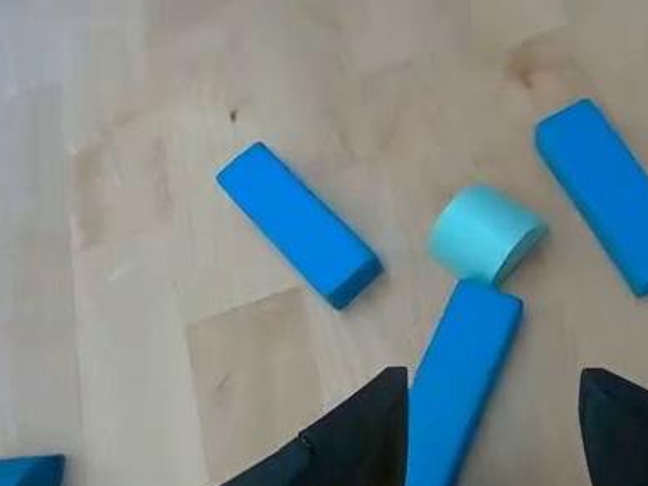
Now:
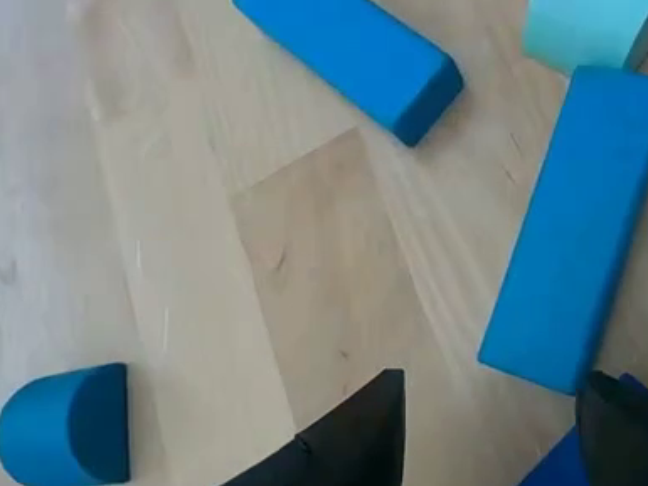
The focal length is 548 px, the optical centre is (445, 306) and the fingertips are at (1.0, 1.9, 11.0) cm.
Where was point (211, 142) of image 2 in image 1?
[175, 278]
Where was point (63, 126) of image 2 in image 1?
[42, 244]
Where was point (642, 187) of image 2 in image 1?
[495, 366]
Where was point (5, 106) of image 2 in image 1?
out of view
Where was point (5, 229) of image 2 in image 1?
out of view
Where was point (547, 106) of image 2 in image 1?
[440, 294]
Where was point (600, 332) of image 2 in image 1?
[457, 465]
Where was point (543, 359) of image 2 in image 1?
[415, 482]
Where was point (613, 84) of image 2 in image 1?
[484, 293]
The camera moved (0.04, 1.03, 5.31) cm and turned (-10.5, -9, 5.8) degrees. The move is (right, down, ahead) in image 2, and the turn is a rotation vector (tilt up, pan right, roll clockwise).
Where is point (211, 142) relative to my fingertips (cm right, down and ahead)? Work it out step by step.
Same point in image 1: (175, 278)
Lens distortion: small
With the camera's turn undone = (175, 278) rotated by (10.5, 9, -5.8) degrees = (264, 203)
Parallax in y = 203 - 142 = 61 px
Pixels from centre = 203 - 306 = -103 px
Depth = (focal length * move down - pixels from centre * move ahead) / parallax = (548 * 1.03 - (-103) * 5.31) / 61 = (564.44 - (-546.93)) / 61 = 1111.37 / 61 = 18.2 cm
Right of the camera = (x - centre x) * depth / focal length = (211 - 445) * 18.2 / 548 = -7.8 cm
Down from the camera = (y - centre y) * depth / focal length = (142 - 306) * 18.2 / 548 = -5.4 cm
From the fingertips = (right, down, depth) - fingertips = (-7.8, -5.4, 18.2) - (1.0, 1.9, 11.0) = (-8.8, -7.3, 7.2) cm
Between the fingers? no
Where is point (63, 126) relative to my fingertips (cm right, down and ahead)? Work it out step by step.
Same point in image 1: (42, 244)
Lens distortion: small
With the camera's turn undone = (42, 244) rotated by (10.5, 9, -5.8) degrees = (144, 185)
Parallax in x = 144 - 63 = 81 px
Pixels from centre = 144 - 445 = -301 px
Depth = (focal length * move right - pixels from centre * move ahead) / parallax = (548 * 0.04 - (-301) * 5.31) / 81 = (21.92 - (-1598.31)) / 81 = 1620.23 / 81 = 20.0 cm
Right of the camera: about -14.2 cm
Down from the camera: about -6.7 cm
From the fingertips = (right, down, depth) - fingertips = (-14.2, -6.7, 20.0) - (1.0, 1.9, 11.0) = (-15.2, -8.6, 9.0) cm
Between the fingers? no
